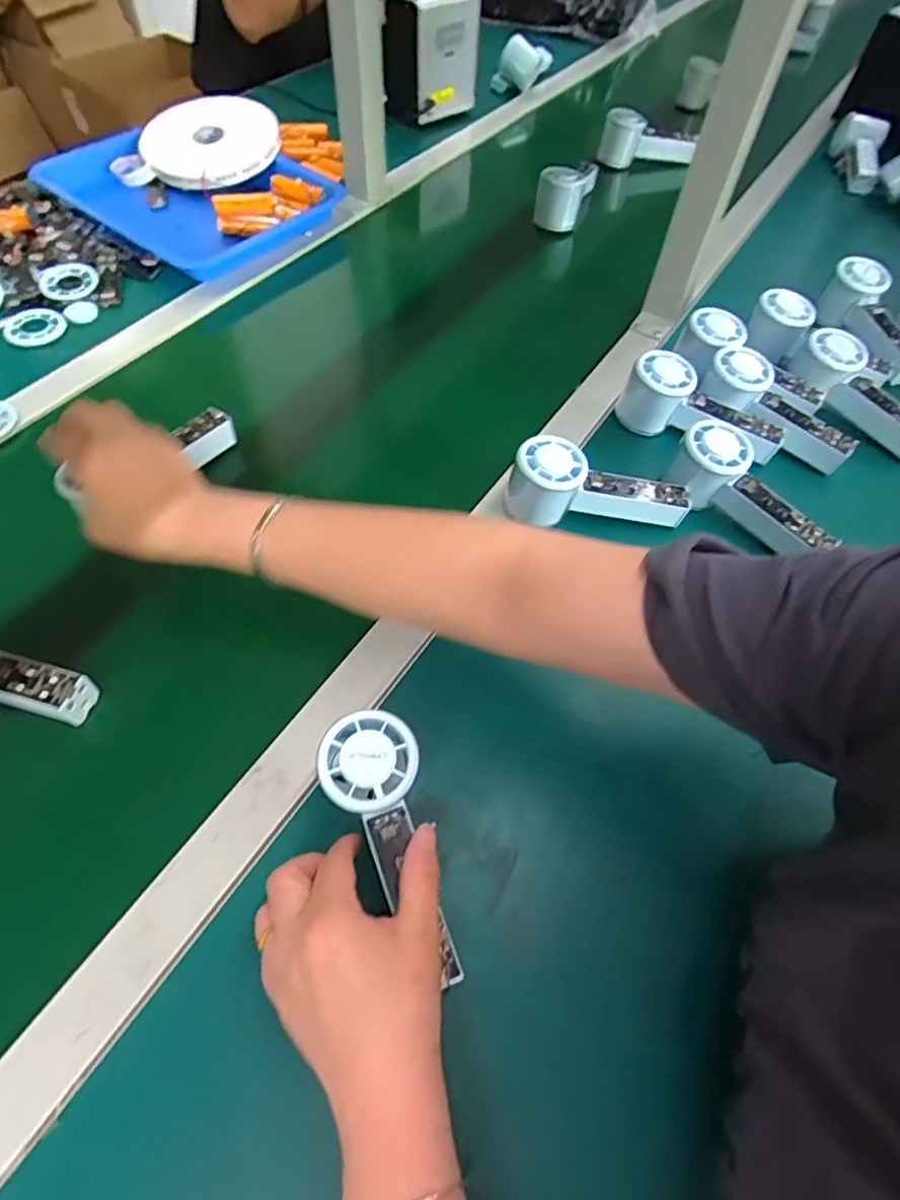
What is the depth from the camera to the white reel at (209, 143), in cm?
78.8
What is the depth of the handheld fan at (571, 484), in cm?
51.3
